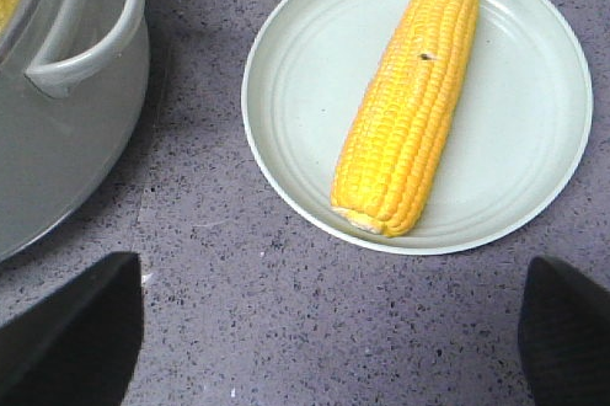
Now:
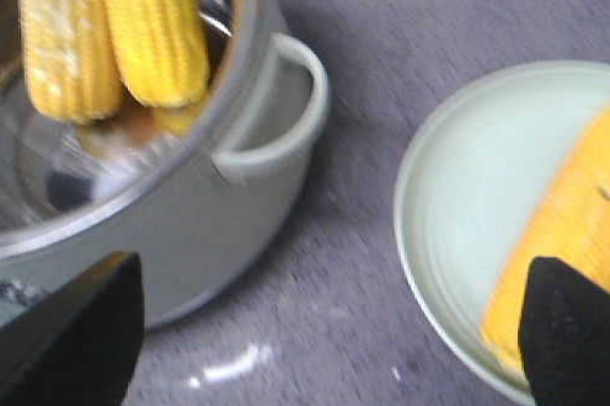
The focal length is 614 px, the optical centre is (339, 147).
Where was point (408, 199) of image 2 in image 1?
[254, 95]
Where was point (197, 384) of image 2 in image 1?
hidden
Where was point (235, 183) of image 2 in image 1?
[54, 93]
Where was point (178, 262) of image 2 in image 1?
[15, 182]
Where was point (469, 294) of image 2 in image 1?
[321, 173]
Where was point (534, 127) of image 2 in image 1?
[366, 13]
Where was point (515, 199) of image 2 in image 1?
[356, 82]
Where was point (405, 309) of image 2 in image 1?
[265, 199]
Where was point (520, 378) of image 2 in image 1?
[369, 234]
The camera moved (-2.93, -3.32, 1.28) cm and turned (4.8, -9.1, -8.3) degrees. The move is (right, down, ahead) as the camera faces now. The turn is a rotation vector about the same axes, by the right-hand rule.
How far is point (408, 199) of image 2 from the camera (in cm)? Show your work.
In image 1: (254, 95)
Lens distortion: small
Corrected for the turn = (254, 95) rotated by (-4.8, 9.1, 8.3) degrees = (356, 142)
Parallax in y = 142 − 199 = -57 px
Pixels from centre = 142 − 147 = -5 px
Depth = (focal length × move down − pixels from centre × move ahead) / parallax = (614 × (-3.32) − (-5) × 1.28) / (-57) = (-2038.48 − (-6.4)) / (-57) = -2032.08 / (-57) = 35.7 cm
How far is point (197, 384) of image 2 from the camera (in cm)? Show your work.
In image 1: hidden, so can't triangulate
Depth by eye ≈ 34.1 cm
